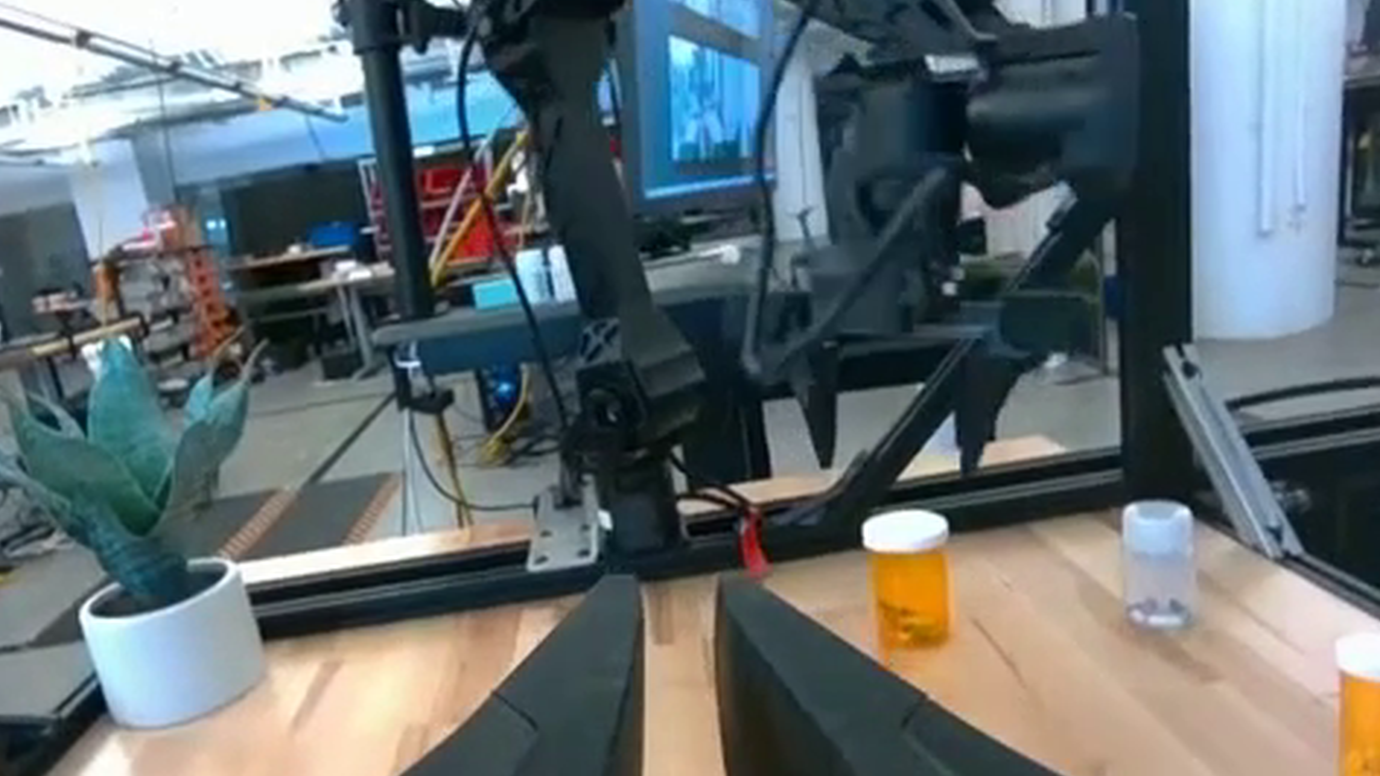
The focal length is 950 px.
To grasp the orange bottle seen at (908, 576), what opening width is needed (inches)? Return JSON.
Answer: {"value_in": 1.6}
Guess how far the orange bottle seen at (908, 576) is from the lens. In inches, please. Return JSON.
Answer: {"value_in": 20.1}
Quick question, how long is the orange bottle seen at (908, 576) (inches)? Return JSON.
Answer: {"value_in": 2.9}
